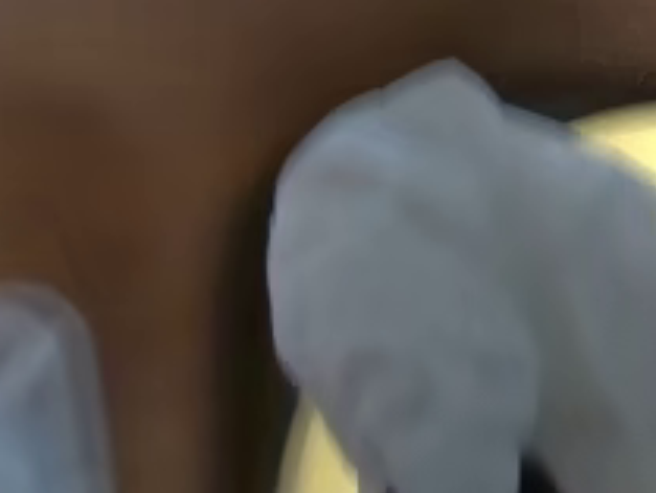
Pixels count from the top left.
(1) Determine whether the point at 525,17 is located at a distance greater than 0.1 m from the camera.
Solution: Yes
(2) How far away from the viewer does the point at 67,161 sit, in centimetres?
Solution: 26.8 cm
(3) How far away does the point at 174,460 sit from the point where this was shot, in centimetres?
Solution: 24.8 cm
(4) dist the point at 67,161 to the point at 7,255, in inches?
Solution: 1.1 in
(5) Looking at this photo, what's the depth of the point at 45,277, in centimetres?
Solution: 26.1 cm
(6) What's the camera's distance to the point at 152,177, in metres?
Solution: 0.265 m
